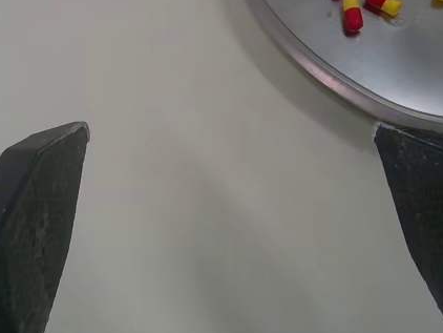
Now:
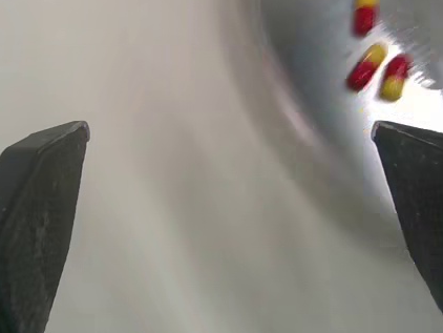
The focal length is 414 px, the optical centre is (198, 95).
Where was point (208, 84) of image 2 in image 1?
[222, 52]
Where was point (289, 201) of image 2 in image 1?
[304, 124]
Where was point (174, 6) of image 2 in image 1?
[185, 3]
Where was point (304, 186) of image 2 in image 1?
[315, 110]
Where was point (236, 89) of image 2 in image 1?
[246, 52]
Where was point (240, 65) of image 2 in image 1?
[246, 34]
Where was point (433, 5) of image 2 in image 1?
out of view
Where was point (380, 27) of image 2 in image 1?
out of view
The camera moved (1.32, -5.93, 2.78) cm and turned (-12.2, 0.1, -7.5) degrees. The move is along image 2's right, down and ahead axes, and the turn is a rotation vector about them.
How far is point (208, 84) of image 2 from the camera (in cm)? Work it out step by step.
Match in image 1: (222, 52)
Lens distortion: small
Corrected for the turn = (222, 52) rotated by (12.2, -0.1, 7.5) degrees = (234, -37)
Disparity in y = -37 - 84 = -121 px
Pixels from centre = -37 - 95 = -132 px
Depth = (focal length * move down - pixels from centre * move ahead) / disparity = (414 * (-5.93) - (-132) * 2.78) / (-121) = (-2455.02 - (-366.96)) / (-121) = -2088.06 / (-121) = 17.3 cm
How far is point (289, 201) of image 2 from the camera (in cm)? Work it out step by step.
Match in image 1: (304, 124)
Lens distortion: small
Corrected for the turn = (304, 124) rotated by (12.2, -0.1, 7.5) degrees = (305, 49)
Disparity in y = 49 - 201 = -152 px
Pixels from centre = 49 - 95 = -46 px
Depth = (focal length * move down - pixels from centre * move ahead) / disparity = (414 * (-5.93) - (-46) * 2.78) / (-152) = (-2455.02 - (-127.88)) / (-152) = -2327.14 / (-152) = 15.3 cm
